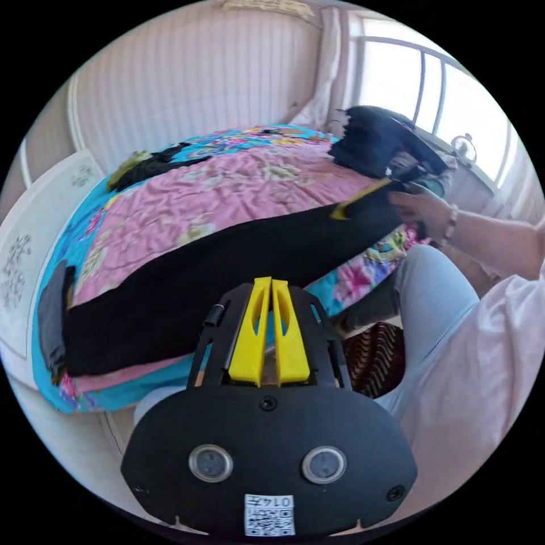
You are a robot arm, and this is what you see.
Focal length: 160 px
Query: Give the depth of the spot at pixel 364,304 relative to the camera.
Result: 0.626 m
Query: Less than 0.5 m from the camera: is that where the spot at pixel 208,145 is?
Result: no
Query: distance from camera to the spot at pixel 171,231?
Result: 0.378 m
